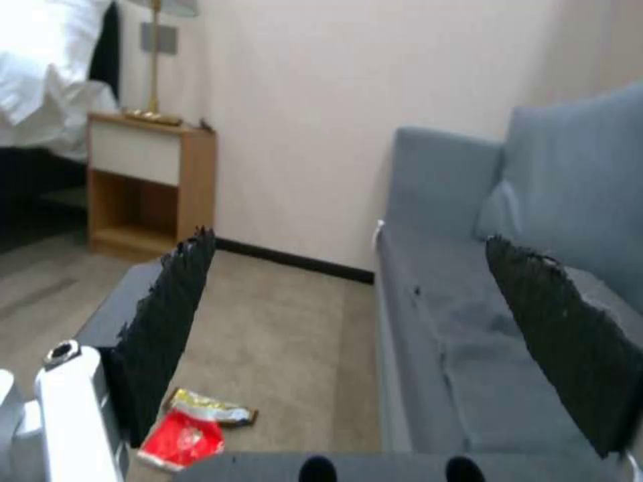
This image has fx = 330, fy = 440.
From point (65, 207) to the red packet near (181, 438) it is 1.574 m.
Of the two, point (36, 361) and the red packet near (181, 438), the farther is point (36, 361).
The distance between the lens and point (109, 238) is 1.360 m.
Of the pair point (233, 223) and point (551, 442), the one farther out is point (233, 223).
